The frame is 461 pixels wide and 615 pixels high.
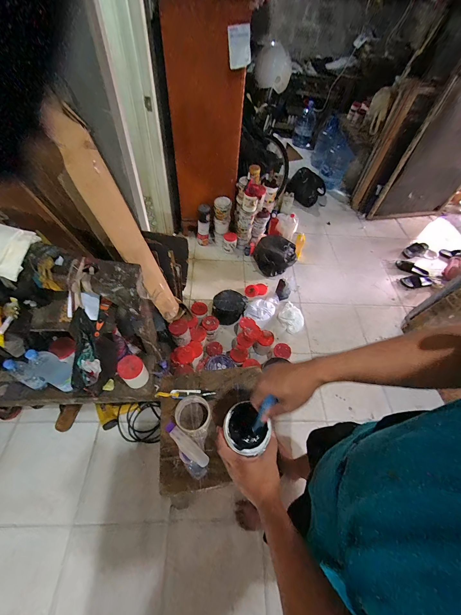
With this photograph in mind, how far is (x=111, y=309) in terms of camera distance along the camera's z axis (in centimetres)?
91.2

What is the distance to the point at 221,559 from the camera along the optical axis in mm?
1057

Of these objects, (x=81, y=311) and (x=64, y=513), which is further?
(x=64, y=513)

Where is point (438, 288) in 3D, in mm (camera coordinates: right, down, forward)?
(1697, -158, 2029)

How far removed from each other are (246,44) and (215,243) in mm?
1220

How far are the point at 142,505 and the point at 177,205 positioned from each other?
6.313 feet

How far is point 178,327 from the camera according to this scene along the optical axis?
129.9 centimetres

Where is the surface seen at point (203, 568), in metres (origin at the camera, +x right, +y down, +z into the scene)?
(-0.113, 1.082, 1.034)

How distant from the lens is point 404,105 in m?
2.046

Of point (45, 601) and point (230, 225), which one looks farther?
point (230, 225)

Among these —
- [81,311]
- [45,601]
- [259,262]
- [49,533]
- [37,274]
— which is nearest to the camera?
[37,274]

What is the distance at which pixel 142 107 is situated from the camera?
1.434 metres

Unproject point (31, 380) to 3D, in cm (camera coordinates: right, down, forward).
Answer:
(-84.2, 31.1, 105.5)

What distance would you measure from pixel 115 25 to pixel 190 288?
4.510ft

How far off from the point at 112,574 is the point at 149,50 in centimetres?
237.8

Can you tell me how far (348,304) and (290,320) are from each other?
0.545 metres

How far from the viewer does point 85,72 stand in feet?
2.412

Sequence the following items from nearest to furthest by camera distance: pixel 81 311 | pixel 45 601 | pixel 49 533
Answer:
pixel 81 311
pixel 45 601
pixel 49 533

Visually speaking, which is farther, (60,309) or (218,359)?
(218,359)

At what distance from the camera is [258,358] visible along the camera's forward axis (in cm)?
158.8

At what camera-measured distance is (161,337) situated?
1318mm

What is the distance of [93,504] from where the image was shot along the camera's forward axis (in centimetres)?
113.5

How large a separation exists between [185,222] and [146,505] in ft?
6.318
